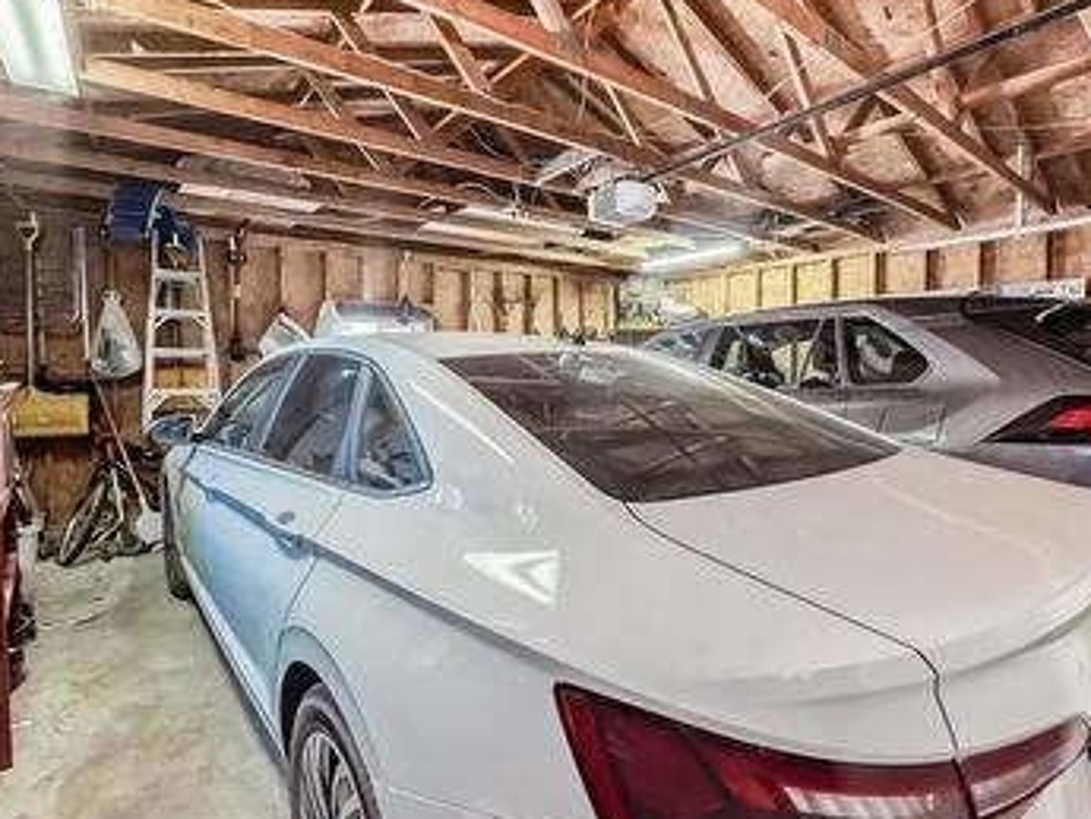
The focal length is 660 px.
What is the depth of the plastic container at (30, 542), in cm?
368.5
